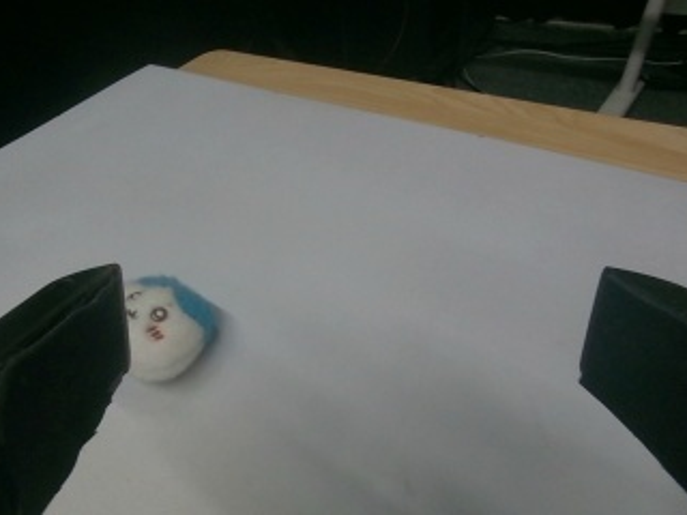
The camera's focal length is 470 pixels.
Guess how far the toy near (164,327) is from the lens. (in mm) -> About 216 millimeters.
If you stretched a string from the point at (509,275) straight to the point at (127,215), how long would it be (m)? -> About 0.260 meters apart.
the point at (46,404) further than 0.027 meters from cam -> Yes
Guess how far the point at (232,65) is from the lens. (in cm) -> The depth is 54.4 centimeters.
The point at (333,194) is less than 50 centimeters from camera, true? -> Yes
